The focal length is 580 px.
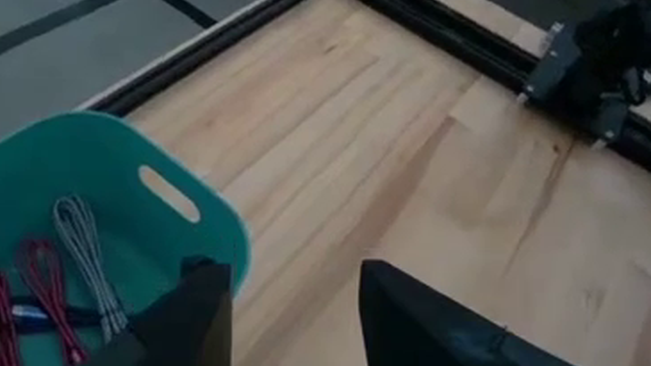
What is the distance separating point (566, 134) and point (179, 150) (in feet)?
1.63

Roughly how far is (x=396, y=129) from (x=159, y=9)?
1614mm

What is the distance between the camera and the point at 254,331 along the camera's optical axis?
1.521ft

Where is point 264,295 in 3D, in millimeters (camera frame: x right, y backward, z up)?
(-53, -488, -95)

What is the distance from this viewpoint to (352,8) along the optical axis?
2.698 feet

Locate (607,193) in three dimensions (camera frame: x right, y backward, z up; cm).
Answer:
(32.6, -72.1, -1.3)

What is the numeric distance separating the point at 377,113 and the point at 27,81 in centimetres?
135.4

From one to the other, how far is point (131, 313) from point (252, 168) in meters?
0.20

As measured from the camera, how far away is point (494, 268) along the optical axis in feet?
1.94

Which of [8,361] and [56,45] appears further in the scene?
[56,45]

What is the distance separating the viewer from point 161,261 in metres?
0.46

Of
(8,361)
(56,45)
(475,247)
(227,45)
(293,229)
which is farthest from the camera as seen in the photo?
(56,45)

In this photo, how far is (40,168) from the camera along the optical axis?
40.6 centimetres

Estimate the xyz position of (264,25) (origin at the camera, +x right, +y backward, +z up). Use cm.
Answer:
(-7.9, -73.7, 20.1)

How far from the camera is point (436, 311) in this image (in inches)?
3.33

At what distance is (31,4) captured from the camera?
1.85m

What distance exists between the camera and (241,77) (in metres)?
0.66

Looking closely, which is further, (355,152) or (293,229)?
(355,152)

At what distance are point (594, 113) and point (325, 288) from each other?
1.501 ft

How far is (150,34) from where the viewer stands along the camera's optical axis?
193.1cm

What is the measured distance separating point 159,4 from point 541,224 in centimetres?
177.6

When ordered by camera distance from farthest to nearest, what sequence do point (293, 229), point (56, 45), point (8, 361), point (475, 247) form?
point (56, 45) → point (475, 247) → point (293, 229) → point (8, 361)
